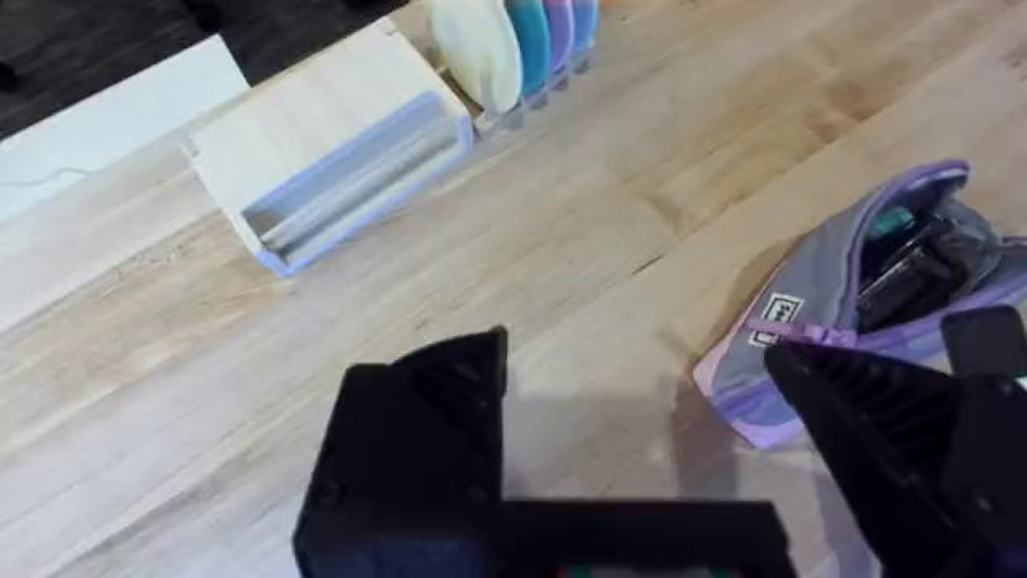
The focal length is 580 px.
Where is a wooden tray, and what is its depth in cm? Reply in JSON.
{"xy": [329, 153], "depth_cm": 42.2}
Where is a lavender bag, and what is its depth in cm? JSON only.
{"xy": [835, 321], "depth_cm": 33.6}
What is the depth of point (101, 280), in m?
0.456
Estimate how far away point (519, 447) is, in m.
0.408
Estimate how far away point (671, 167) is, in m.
0.466
